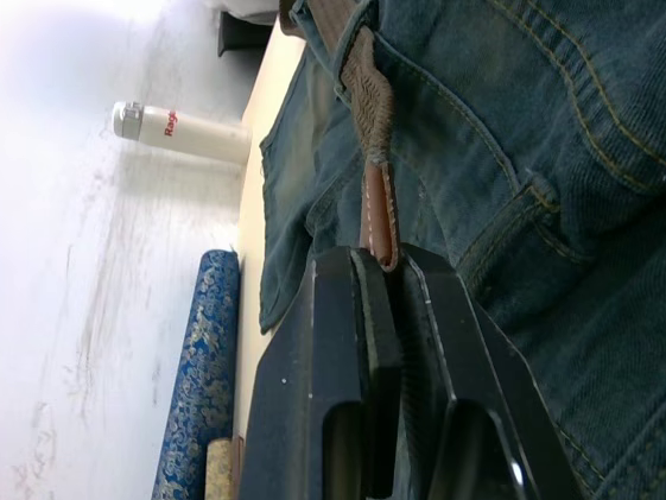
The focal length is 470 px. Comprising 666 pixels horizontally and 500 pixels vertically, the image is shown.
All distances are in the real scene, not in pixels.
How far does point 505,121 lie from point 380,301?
92mm

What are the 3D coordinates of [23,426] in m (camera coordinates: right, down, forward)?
(-0.363, 0.207, 0.542)

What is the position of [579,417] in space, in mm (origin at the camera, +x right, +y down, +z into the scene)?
(59, 40, 109)

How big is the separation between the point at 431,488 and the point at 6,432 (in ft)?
2.090

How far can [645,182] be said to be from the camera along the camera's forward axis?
9.2 cm

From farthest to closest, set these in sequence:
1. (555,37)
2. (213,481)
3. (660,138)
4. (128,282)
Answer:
(128,282) → (213,481) → (555,37) → (660,138)

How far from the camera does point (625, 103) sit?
3.67 inches

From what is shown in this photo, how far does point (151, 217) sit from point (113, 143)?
156 millimetres

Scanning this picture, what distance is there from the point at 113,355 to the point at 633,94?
0.649 m

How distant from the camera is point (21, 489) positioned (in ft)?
1.670

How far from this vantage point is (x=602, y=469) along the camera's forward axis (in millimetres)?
101

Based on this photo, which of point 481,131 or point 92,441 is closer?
point 481,131

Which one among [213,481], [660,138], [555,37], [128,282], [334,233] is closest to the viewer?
[660,138]

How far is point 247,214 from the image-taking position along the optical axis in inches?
28.17

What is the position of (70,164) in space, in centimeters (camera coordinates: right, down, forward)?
(-41.1, -13.4, 73.2)

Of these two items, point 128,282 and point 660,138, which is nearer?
point 660,138

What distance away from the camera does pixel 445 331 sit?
0.217 feet

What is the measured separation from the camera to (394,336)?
0.221 feet

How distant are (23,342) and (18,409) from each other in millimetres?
84

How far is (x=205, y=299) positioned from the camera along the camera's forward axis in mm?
629

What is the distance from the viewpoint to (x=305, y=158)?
0.441 meters

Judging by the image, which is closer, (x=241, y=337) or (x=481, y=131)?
(x=481, y=131)

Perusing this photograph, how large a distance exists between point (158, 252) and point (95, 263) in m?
0.087
